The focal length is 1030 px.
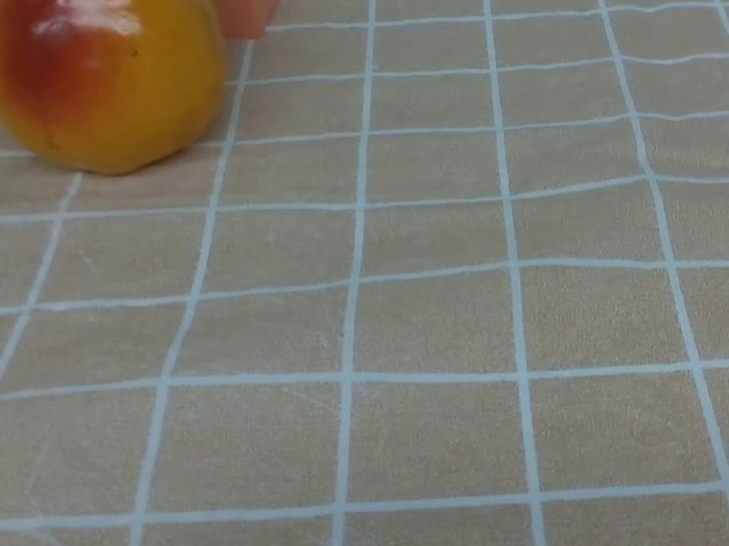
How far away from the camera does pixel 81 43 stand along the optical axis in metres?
0.321

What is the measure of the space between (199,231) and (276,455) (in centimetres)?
9.4

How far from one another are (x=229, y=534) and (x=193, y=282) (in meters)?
0.090

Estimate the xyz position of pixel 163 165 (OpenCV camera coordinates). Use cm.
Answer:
(-6.8, -3.7, 36.1)

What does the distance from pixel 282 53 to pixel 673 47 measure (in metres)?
0.153

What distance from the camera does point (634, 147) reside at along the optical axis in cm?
34.9

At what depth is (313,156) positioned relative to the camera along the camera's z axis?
0.359m

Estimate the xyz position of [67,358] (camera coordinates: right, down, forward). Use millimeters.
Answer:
(-82, 24, 300)

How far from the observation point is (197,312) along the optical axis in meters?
0.308

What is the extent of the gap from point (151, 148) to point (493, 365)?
139mm

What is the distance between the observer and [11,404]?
0.948ft

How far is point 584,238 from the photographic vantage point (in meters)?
0.318

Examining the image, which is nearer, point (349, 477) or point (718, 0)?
point (349, 477)

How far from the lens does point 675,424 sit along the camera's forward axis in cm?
26.4

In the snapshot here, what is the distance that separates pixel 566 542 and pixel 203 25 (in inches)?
7.96

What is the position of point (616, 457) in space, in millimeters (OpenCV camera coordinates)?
(64, 47, 259)

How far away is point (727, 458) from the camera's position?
0.255 m

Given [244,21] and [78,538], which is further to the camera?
[244,21]

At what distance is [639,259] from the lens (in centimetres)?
31.0

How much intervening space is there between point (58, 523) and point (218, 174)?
13.6cm
